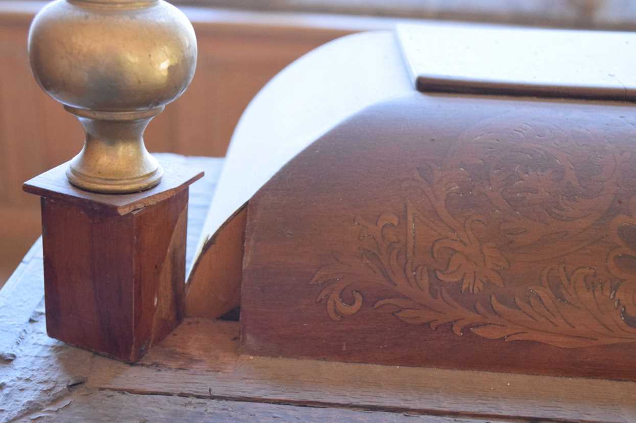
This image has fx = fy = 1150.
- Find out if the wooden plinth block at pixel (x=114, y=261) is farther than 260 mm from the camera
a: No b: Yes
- b
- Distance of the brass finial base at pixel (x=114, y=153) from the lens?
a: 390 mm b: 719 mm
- a
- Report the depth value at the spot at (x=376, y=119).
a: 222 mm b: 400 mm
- b
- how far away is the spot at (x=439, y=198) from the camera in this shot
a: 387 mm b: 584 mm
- a
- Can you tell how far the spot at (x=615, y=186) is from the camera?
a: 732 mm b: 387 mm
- b
